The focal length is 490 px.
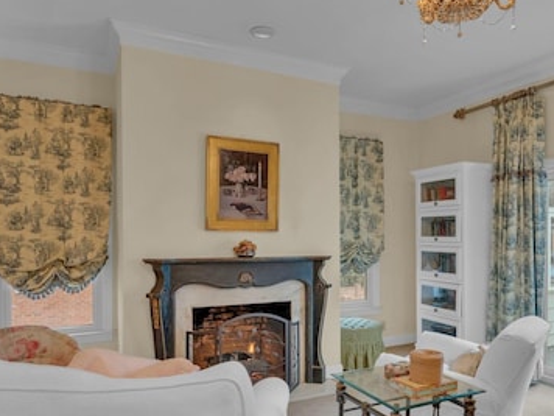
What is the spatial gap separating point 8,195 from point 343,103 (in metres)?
3.32

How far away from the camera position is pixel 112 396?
5.04 feet

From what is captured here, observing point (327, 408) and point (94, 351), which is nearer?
point (94, 351)

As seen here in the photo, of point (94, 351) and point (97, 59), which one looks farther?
point (97, 59)

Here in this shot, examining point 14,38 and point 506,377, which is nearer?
point 506,377

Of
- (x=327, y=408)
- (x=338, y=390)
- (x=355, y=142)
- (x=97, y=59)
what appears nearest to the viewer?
(x=338, y=390)

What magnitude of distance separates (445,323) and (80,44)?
4.09m

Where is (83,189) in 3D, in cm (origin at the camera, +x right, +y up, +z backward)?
(-157, 14, -423)

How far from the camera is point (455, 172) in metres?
4.58

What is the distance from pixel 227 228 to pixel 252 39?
153 centimetres

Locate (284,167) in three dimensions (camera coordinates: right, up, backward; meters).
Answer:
(0.08, 0.35, -4.36)

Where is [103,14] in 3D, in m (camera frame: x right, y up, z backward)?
(-1.19, 1.35, -3.68)

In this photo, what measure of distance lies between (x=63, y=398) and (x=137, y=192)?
2.47 m

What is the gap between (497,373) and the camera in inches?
96.6

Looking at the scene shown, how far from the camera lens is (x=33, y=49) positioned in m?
4.24

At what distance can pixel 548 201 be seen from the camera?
417cm

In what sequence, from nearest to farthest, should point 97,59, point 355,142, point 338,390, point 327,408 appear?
point 338,390 < point 327,408 < point 97,59 < point 355,142

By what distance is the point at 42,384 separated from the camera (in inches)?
62.6

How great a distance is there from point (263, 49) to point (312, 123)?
764 millimetres

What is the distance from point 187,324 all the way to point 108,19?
2.33 m

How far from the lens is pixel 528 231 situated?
414cm

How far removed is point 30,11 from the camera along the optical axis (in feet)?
12.0

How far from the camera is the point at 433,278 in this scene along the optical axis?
484 centimetres
